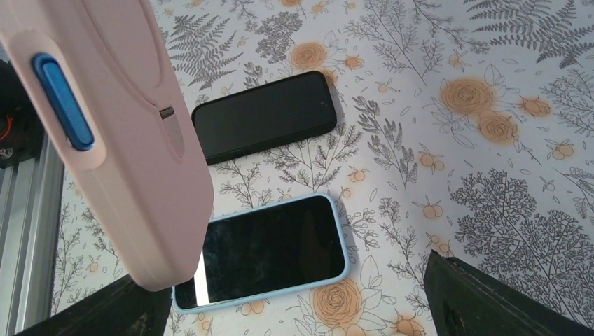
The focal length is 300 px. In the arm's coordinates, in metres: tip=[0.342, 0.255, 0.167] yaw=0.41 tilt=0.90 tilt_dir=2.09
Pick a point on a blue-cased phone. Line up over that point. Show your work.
Blue-cased phone: pixel (275, 255)
Going straight down, the gripper lands at: (335, 300)
Gap right in the image ≈ -0.047 m
Gap up in the image ≈ 0.035 m
Image right, in the arm's axes = (cos(yaw), sin(yaw)) = (cos(0.41), sin(0.41)) = (0.917, 0.399)
Image up, in the arm's axes = (-sin(yaw), cos(yaw)) = (-0.399, 0.917)
Move = gap right × image right + gap up × image up = -0.047 × (0.917, 0.399) + 0.035 × (-0.399, 0.917) = (-0.057, 0.013) m
Goal = tip + move = (0.342, 0.255) + (-0.057, 0.013) = (0.285, 0.268) m
Distance to move = √((-0.057)² + 0.013²) = 0.058 m
Already lined up (within 0.02 m)? 0.058 ≥ 0.02, so no
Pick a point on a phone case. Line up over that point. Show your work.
Phone case: pixel (291, 290)
Going straight down, the gripper lands at: (335, 300)
Gap right in the image ≈ -0.033 m
Gap up in the image ≈ 0.007 m
Image right, in the arm's axes = (cos(yaw), sin(yaw)) = (cos(0.41), sin(0.41)) = (0.917, 0.399)
Image up, in the arm's axes = (-sin(yaw), cos(yaw)) = (-0.399, 0.917)
Move = gap right × image right + gap up × image up = -0.033 × (0.917, 0.399) + 0.007 × (-0.399, 0.917) = (-0.033, -0.007) m
Goal = tip + move = (0.342, 0.255) + (-0.033, -0.007) = (0.309, 0.248) m
Distance to move = √((-0.033)² + (-0.007)²) = 0.034 m
Already lined up (within 0.02 m)? 0.034 ≥ 0.02, so no
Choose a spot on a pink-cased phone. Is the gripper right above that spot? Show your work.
Pink-cased phone: pixel (85, 48)
Going straight down, the gripper lands at: (335, 300)
Gap right in the image ≈ -0.036 m
Gap up in the image ≈ 0.038 m
Image right, in the arm's axes = (cos(yaw), sin(yaw)) = (cos(0.41), sin(0.41)) = (0.917, 0.399)
Image up, in the arm's axes = (-sin(yaw), cos(yaw)) = (-0.399, 0.917)
Move = gap right × image right + gap up × image up = -0.036 × (0.917, 0.399) + 0.038 × (-0.399, 0.917) = (-0.048, 0.020) m
Goal = tip + move = (0.342, 0.255) + (-0.048, 0.020) = (0.294, 0.275) m
Distance to move = √((-0.048)² + 0.020²) = 0.052 m
Lined up (within 0.02 m)? 0.052 ≥ 0.02, so no
